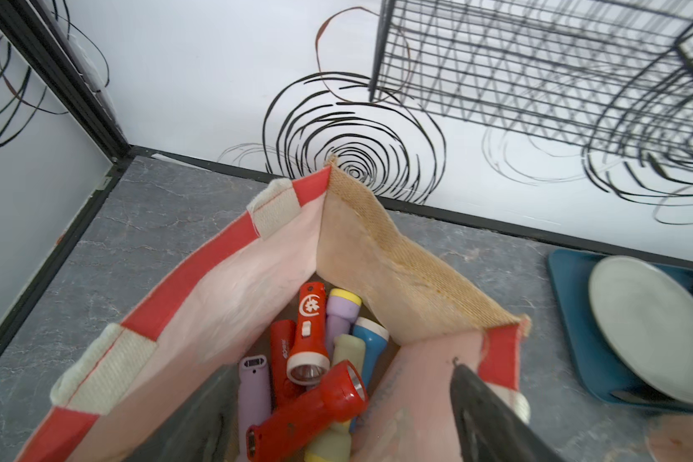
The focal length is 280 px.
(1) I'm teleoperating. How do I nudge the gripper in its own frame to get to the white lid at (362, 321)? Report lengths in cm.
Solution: right: 2.3, down: 18.9, forward: 20.2
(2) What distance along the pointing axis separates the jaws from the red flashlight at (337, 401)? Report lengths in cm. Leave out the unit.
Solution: 9.2
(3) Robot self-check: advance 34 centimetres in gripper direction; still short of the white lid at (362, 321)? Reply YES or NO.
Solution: NO
